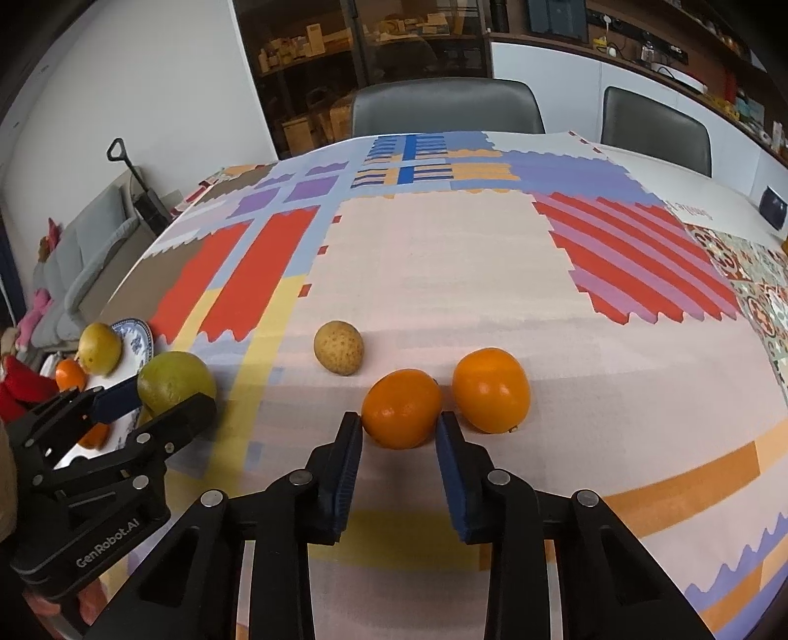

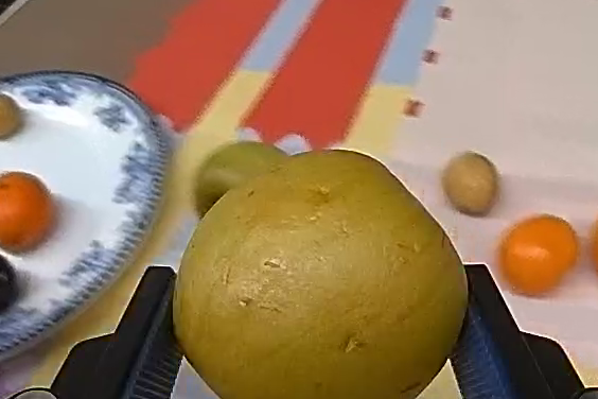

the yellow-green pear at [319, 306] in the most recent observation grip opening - 4.5 cm
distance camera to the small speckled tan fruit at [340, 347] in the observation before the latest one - 14.4 cm
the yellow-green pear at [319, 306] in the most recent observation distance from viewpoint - 9.0 cm
